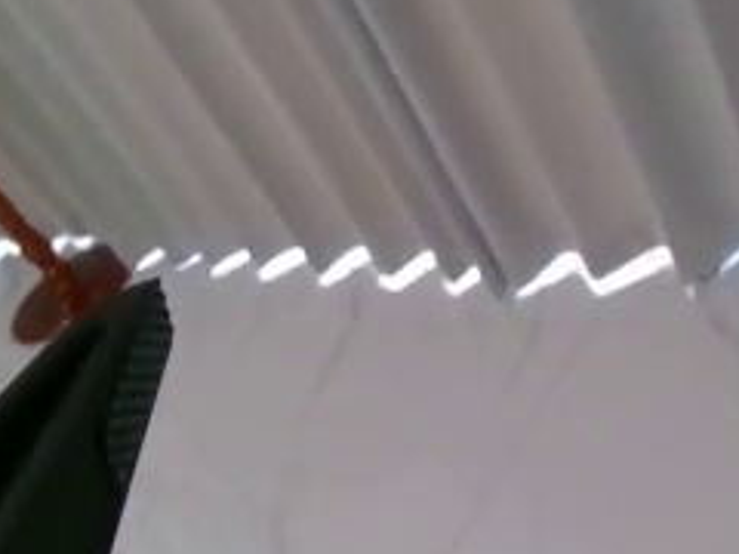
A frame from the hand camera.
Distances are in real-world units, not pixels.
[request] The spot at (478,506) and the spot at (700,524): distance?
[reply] 354 millimeters.
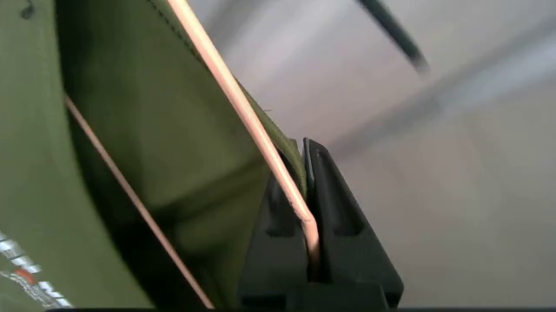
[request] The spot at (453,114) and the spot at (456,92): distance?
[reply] 115 millimeters.
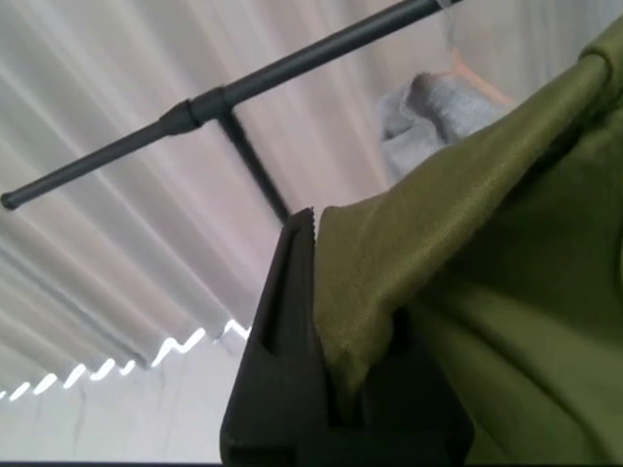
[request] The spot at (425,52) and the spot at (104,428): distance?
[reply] 1813 millimeters.
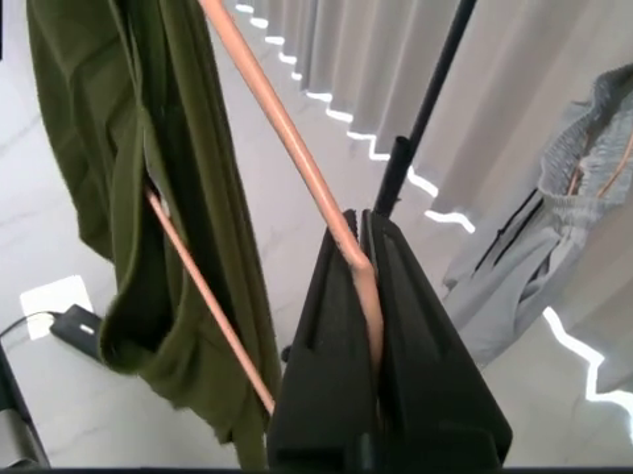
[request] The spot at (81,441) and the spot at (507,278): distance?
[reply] 1050 millimeters.
